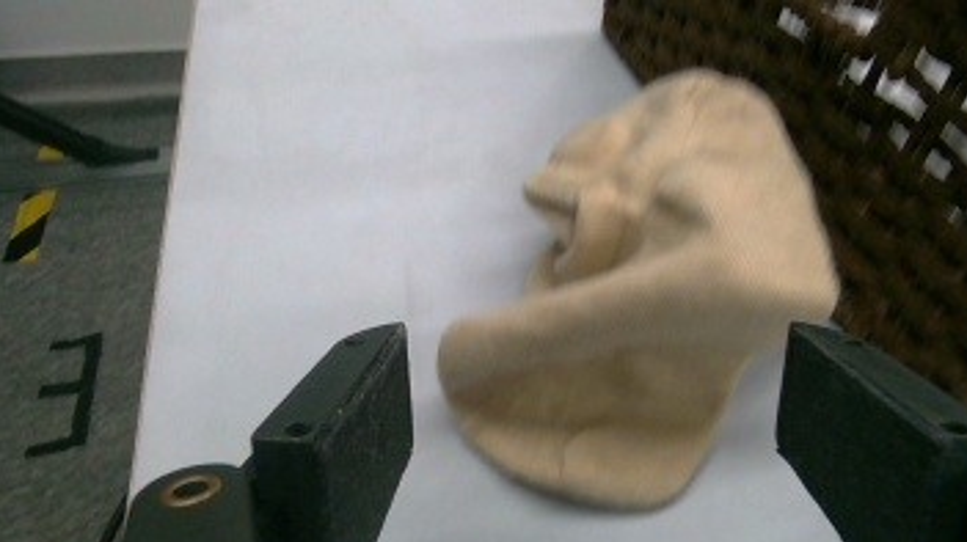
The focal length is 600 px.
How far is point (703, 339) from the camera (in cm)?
13.6
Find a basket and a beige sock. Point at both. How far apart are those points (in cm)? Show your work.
Basket: pixel (946, 97), depth: about 14.9 cm
Beige sock: pixel (588, 375), depth: about 15.4 cm
Gap in the image plane: about 11.4 cm
Depth gap = 15.4 - 14.9 = 0.5 cm
Total distance = sqrt(gap in the image plane^2 + depth gap^2) = sqrt(11.4^2 + 0.5^2) = 11.4 cm
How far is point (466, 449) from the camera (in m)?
0.160
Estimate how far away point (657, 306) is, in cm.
13.3
